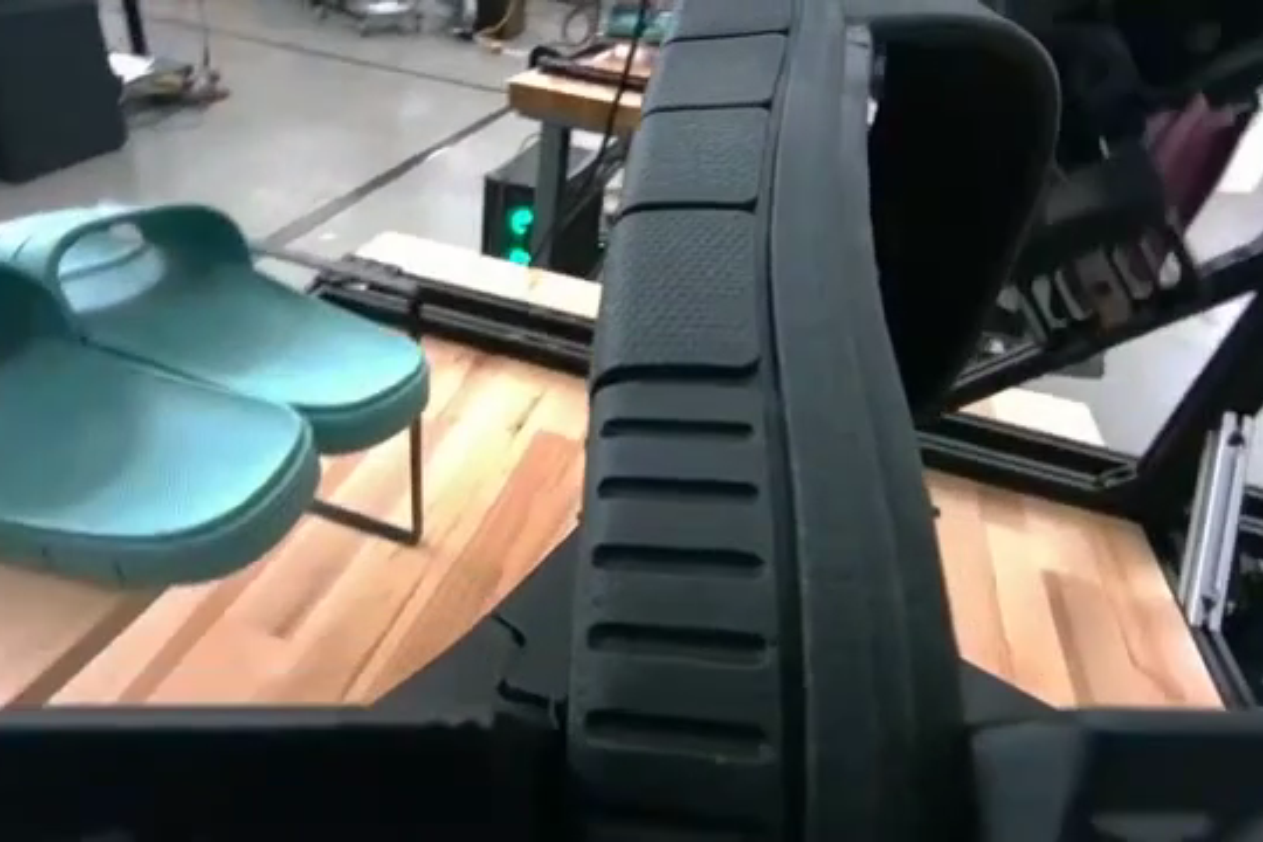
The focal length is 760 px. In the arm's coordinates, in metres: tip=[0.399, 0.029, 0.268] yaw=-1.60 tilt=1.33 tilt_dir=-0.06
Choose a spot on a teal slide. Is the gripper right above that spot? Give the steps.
Teal slide: at (174, 302)
Going straight down, the gripper lands at: (678, 559)
Offset right in the picture ≈ -0.208 m
Offset up in the picture ≈ 0.251 m
Picture right, in the arm's axes = (cos(yaw), sin(yaw)) = (cos(-1.60), sin(-1.60)) = (-0.029, -1.000)
Picture up, in the arm's axes = (-sin(yaw), cos(yaw)) = (1.000, -0.029)
Move = offset right · picture right + offset up · picture up = -0.208 · (-0.029, -1.000) + 0.251 · (1.000, -0.029) = (0.257, 0.201) m
Target = tip + move = (0.399, 0.029) + (0.257, 0.201) = (0.656, 0.230) m
Distance to move = √(0.257² + 0.201²) = 0.326 m
Lined up (within 0.02 m)? 0.326 ≥ 0.02, so no
